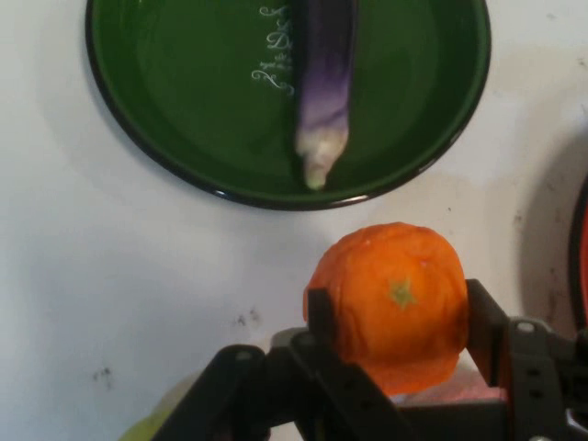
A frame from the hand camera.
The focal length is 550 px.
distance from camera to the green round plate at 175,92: 319 mm
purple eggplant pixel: 323,83
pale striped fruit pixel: No pale striped fruit visible
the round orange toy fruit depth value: 165 mm
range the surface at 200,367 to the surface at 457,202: 166 mm
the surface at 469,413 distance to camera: 111 mm
